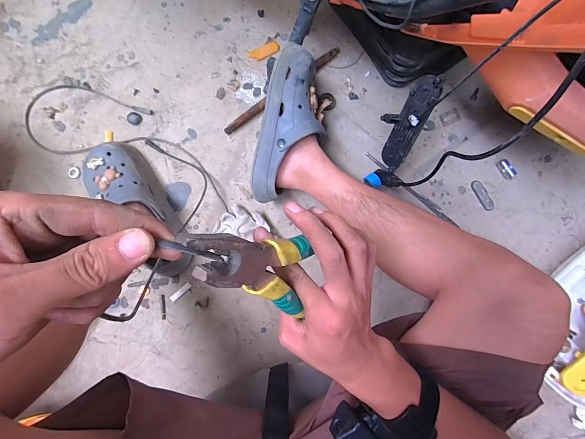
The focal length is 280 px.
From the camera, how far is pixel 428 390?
0.829 feet

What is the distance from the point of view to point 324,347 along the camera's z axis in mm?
216

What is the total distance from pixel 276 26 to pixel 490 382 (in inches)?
27.32

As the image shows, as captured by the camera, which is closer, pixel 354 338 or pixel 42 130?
pixel 354 338

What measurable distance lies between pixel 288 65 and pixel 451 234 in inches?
14.48

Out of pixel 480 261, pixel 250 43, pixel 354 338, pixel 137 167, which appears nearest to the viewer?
pixel 354 338

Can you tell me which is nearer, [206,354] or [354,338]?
[354,338]

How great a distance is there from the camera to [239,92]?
574mm

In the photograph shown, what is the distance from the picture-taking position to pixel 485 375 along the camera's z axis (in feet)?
0.949

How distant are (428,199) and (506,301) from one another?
31.7 cm

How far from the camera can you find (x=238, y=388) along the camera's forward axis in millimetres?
494

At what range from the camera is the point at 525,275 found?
299mm

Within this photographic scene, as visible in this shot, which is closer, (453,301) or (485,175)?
(453,301)

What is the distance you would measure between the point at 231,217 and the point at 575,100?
0.530 m

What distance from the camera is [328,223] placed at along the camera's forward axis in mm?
224

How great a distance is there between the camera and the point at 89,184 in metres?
0.502

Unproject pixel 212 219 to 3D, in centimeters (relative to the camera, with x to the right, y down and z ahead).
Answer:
(-16.2, 0.0, 55.9)

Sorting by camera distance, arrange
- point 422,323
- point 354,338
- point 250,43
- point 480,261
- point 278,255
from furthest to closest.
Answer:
point 250,43 > point 422,323 > point 480,261 > point 354,338 > point 278,255

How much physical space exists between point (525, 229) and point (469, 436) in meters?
0.515

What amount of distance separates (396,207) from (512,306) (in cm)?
17.5

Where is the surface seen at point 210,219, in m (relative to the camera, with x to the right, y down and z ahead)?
(-0.167, 0.000, 0.561)

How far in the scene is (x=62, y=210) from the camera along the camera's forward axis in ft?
0.429

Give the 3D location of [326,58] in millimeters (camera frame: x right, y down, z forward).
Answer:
(70, -333, 570)
